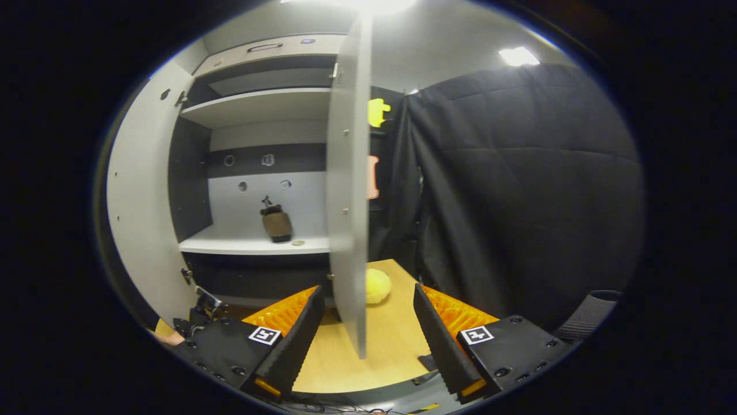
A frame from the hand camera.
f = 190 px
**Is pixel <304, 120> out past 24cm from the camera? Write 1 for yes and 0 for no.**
1

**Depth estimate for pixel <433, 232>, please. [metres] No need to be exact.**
Approximately 1.12m

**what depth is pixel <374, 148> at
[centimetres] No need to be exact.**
Approximately 118cm

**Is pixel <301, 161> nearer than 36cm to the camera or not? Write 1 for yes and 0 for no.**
0

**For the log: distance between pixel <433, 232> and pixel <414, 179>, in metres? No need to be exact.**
Approximately 0.42m

